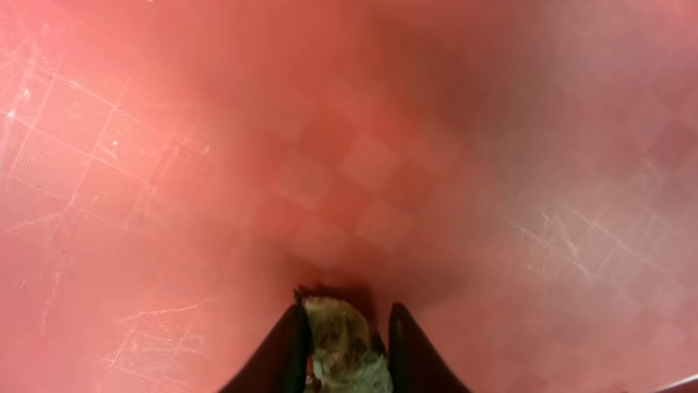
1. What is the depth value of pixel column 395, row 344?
7.6 cm or so.
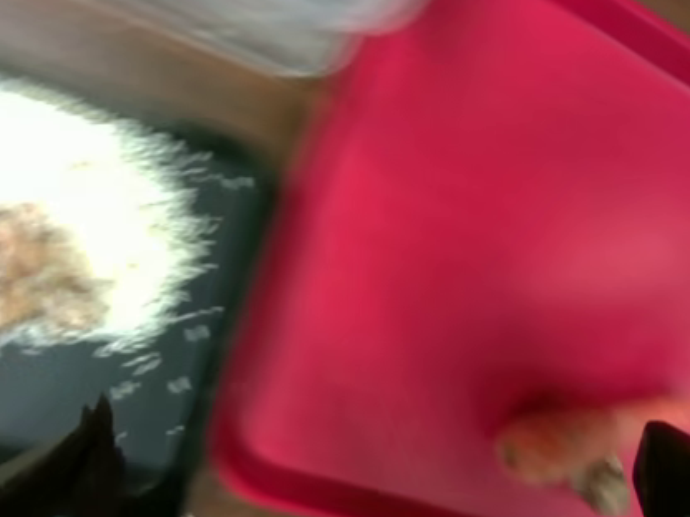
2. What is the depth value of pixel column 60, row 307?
23.4 cm or so.
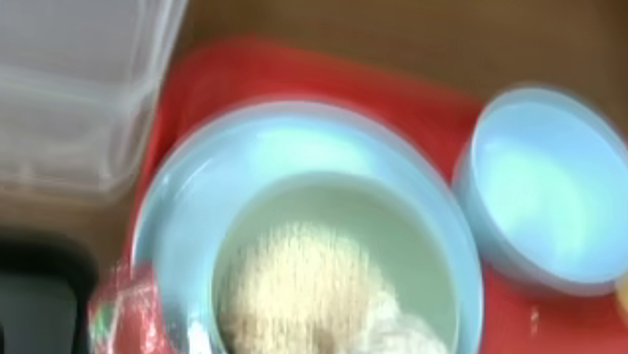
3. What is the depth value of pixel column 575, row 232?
40.3 cm or so.
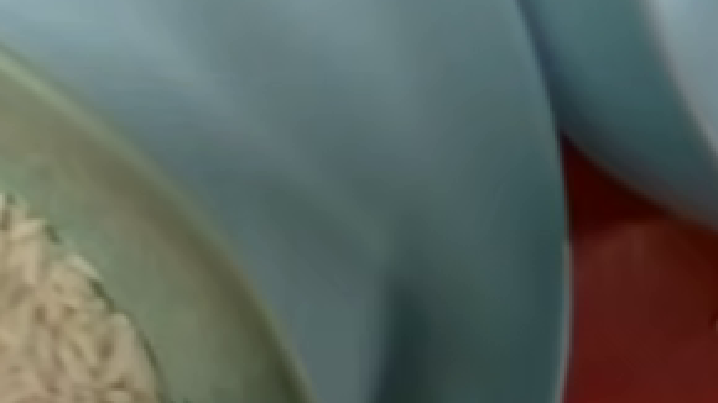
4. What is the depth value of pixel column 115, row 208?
9.1 cm or so.
